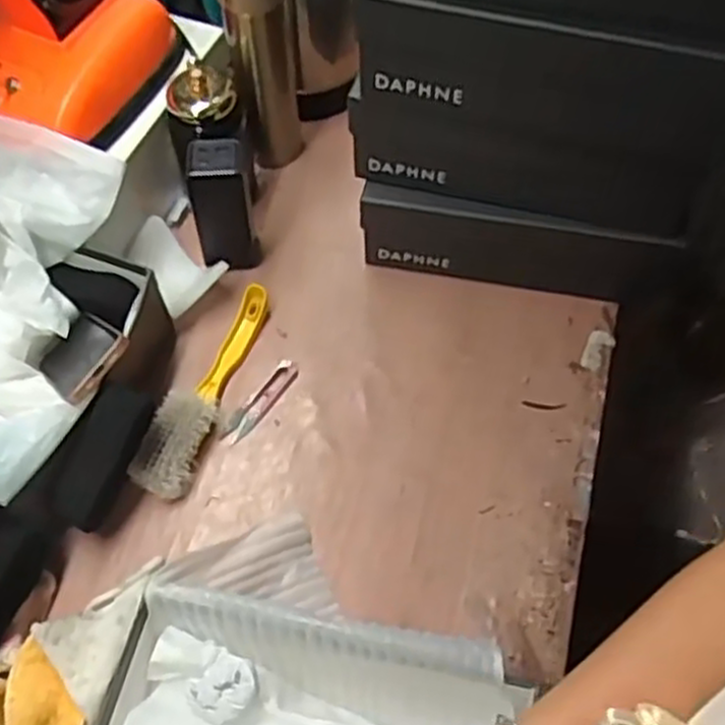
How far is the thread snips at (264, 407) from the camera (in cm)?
76.8
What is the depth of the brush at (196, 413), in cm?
76.3
